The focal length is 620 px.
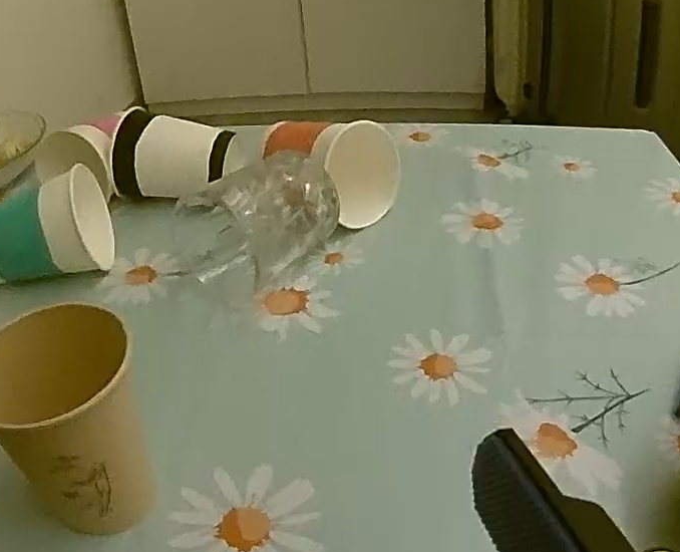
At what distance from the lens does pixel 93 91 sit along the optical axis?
1510 millimetres

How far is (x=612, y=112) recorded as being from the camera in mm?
1124

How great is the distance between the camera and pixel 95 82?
4.988 feet

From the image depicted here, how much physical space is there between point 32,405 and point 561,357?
0.27 m

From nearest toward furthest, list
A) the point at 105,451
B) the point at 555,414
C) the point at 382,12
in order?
the point at 105,451 → the point at 555,414 → the point at 382,12

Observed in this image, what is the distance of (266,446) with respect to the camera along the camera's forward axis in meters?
0.28

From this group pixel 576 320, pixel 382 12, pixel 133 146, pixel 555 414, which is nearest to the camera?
pixel 555 414

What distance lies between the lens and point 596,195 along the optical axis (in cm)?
46.2

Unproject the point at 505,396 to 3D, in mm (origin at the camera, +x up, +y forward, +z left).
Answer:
(-60, 303, -86)

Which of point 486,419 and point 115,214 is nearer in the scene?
point 486,419

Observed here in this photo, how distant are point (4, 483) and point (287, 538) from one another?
0.472 ft

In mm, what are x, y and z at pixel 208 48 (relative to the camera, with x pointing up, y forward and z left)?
(649, 1644, 359)

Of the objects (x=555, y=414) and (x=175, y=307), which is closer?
(x=555, y=414)

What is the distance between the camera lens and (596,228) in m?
0.42

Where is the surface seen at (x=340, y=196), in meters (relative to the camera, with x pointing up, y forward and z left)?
(0.053, 0.412, -0.001)

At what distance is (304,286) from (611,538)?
31.1 cm

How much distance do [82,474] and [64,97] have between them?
4.546 ft

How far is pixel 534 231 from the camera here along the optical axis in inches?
16.69

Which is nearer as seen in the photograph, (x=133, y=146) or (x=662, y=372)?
(x=662, y=372)

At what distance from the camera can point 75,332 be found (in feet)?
0.79

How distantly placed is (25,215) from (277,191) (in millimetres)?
167

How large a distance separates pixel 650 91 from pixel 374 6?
78.2 cm

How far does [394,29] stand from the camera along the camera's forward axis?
1.58 meters
